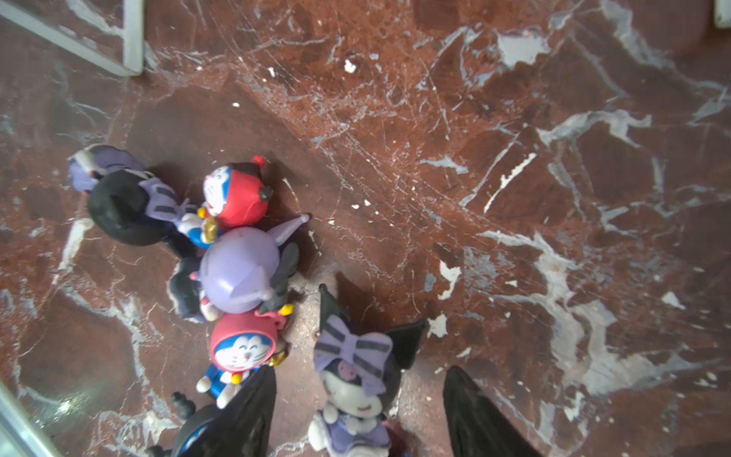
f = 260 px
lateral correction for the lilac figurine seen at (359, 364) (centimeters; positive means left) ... -0.2
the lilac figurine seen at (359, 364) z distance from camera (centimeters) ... 9.6
